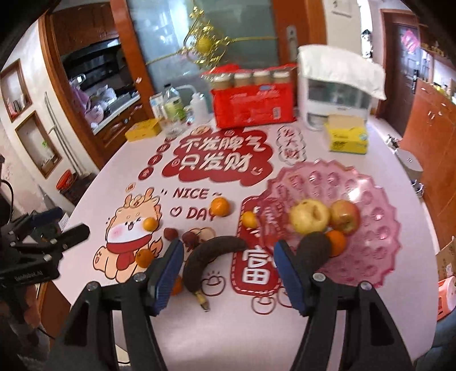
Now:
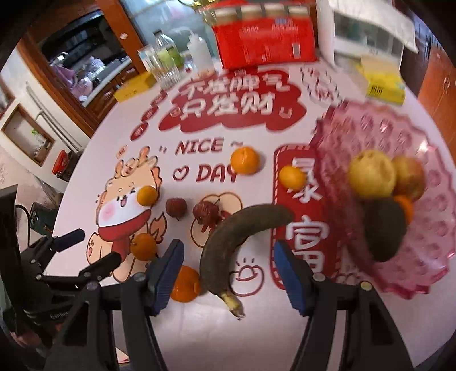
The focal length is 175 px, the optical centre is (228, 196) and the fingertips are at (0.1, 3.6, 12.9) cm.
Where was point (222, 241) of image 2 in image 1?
[198, 256]
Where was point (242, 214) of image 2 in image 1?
[214, 240]
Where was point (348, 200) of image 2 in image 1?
[289, 235]
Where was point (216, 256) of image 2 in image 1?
[194, 266]
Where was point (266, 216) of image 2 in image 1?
[231, 243]
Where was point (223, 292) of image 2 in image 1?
[197, 291]
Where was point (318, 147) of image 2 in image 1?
[266, 198]
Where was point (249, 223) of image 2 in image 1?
[219, 246]
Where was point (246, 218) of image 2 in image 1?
[217, 242]
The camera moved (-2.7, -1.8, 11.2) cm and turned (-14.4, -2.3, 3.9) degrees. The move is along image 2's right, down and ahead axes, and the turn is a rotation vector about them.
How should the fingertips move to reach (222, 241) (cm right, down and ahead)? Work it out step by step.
In image 1: (198, 256)
Lens distortion: too large to triangulate
Depth by eye: about 18.9 cm
Right of the camera = (x - centre x) * depth / focal length = (222 - 228) * 18.9 / 175 = -0.6 cm
Down from the camera = (y - centre y) * depth / focal length = (241 - 196) * 18.9 / 175 = 4.9 cm
Offset = (right, down, depth) - fingertips = (-0.6, 4.9, 18.9) - (0.1, 3.6, 12.9) = (-0.7, 1.3, 6.0) cm
If I closed now, would that point be between the fingertips? no
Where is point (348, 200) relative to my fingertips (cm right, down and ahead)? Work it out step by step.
In image 1: (289, 235)
Lens distortion: too large to triangulate
Depth by eye: about 17.2 cm
Right of the camera: about 14.2 cm
Down from the camera: about 0.4 cm
Offset = (right, down, depth) - fingertips = (14.2, 0.4, 17.2) - (0.1, 3.6, 12.9) = (14.1, -3.2, 4.3) cm
If I closed now, would that point be between the fingertips? no
